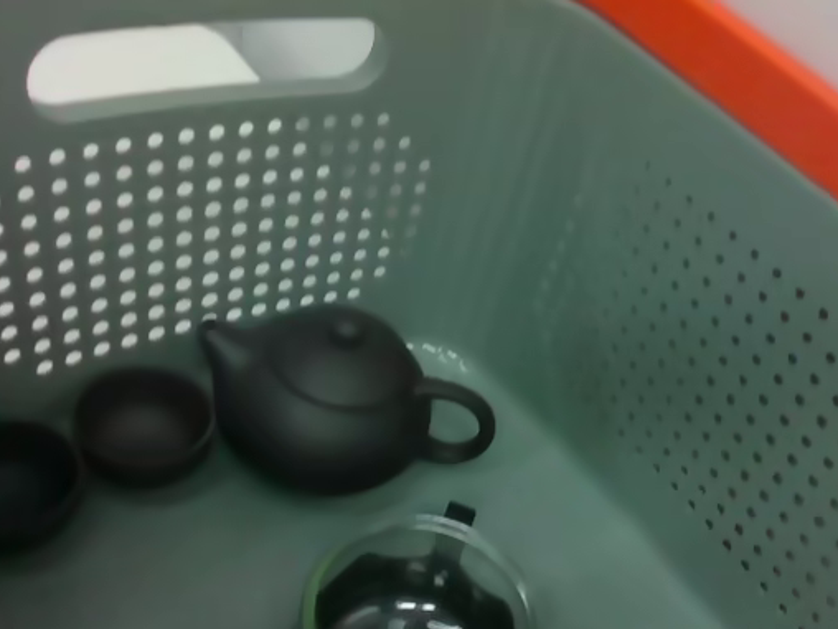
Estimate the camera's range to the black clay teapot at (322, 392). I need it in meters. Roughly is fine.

0.35 meters

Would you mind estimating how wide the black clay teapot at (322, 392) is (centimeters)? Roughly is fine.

9 centimeters

